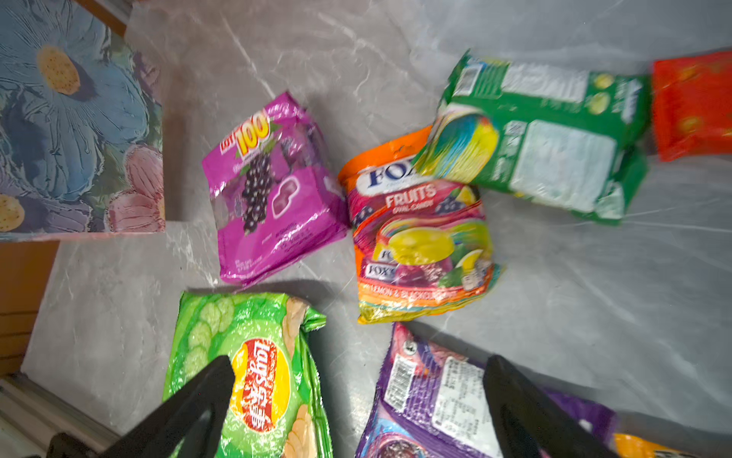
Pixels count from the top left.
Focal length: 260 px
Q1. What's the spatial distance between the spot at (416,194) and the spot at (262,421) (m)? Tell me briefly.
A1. The distance of the spot at (416,194) from the spot at (262,421) is about 0.258 metres.

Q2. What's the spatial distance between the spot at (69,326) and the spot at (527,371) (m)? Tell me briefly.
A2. The distance of the spot at (69,326) from the spot at (527,371) is about 0.646 metres.

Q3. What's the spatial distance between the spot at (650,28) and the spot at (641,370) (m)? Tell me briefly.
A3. The distance of the spot at (650,28) from the spot at (641,370) is about 0.266 metres.

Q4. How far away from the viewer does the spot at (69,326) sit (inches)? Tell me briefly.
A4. Relative to the camera, the spot at (69,326) sits at a depth of 16.5 inches.

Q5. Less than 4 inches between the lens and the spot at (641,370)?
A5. no

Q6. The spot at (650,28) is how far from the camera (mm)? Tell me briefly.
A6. Relative to the camera, the spot at (650,28) sits at a depth of 224 millimetres.

